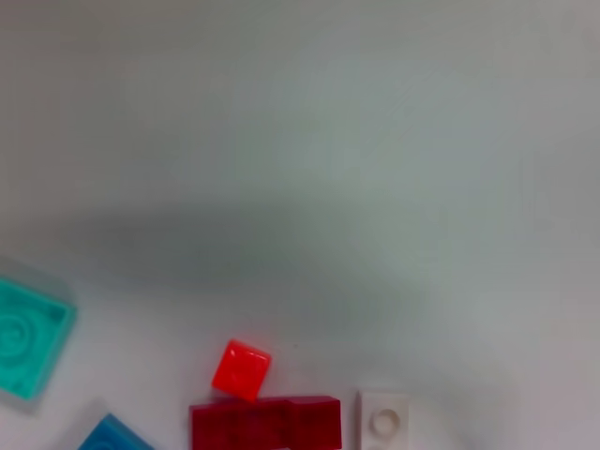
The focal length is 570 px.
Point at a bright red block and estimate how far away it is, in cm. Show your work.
Pixel: (241, 368)
Edge pixels: (232, 394), (251, 347)
Span in the image = √((251 − 232)² + (394 − 347)²) = 51 px
Actual span ≈ 1.7 cm
Depth = focal length × actual span ÷ span in the image = 570 × 1.7 ÷ 51 = 19.0 cm
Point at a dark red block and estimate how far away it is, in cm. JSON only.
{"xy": [264, 425], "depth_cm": 18.9}
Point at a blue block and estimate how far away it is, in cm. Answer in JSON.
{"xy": [108, 436], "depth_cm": 18.7}
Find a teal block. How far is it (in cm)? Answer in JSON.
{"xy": [28, 342], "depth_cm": 19.1}
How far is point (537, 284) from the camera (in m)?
0.204
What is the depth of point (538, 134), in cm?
20.9
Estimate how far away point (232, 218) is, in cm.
20.3
